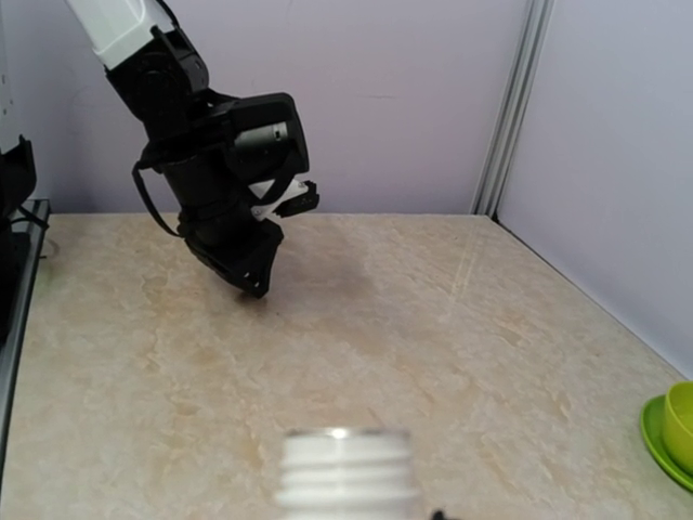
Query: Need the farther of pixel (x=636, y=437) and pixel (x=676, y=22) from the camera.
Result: pixel (x=676, y=22)
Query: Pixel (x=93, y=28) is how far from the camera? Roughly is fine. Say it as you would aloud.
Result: thirty-nine centimetres
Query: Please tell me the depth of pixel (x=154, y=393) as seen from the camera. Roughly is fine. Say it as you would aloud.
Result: forty-four centimetres
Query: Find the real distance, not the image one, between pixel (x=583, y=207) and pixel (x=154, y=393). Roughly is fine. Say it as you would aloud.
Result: sixty-six centimetres
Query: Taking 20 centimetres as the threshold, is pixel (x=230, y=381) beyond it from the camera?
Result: yep
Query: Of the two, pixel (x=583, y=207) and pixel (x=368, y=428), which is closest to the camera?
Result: pixel (x=368, y=428)
